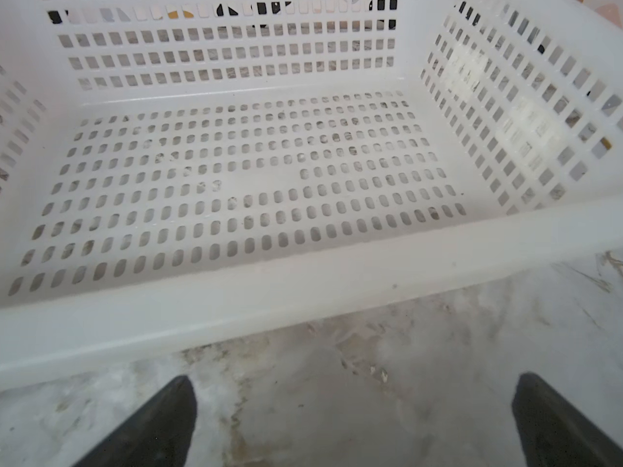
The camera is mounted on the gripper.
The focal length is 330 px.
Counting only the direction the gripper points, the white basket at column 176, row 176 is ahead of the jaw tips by 13.5 cm.
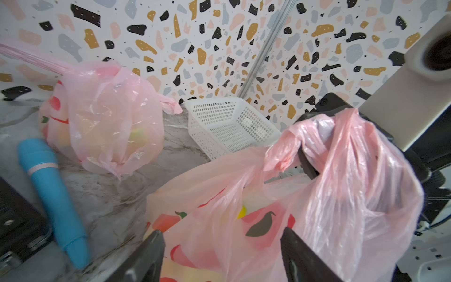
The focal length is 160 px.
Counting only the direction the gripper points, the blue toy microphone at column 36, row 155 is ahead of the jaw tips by 17.2 cm.
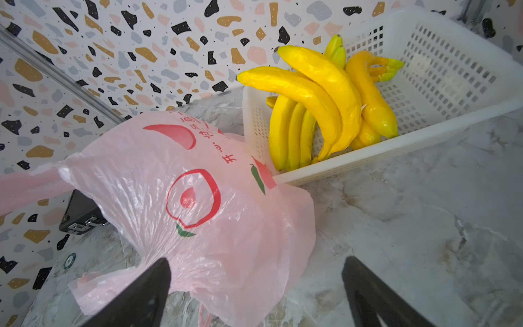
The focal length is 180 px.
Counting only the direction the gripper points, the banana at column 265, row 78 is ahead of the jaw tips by 23.3 cm.
